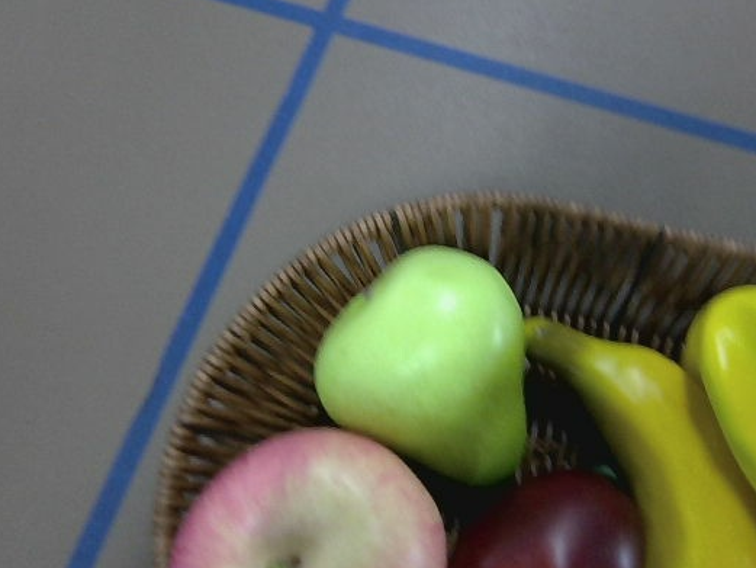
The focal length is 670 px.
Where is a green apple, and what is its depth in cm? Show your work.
Pixel: (418, 369)
Edge pixels: (397, 449), (485, 261)
Size in the image = √((485 - 397)² + (449 - 261)²) = 208 px
Physical size ≈ 6.9 cm
Depth = focal length · physical size / size in the image = 670 · 6.9 / 208 = 22.2 cm
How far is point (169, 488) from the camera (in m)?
0.22
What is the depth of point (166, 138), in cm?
30.3
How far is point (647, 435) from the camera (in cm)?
20.9
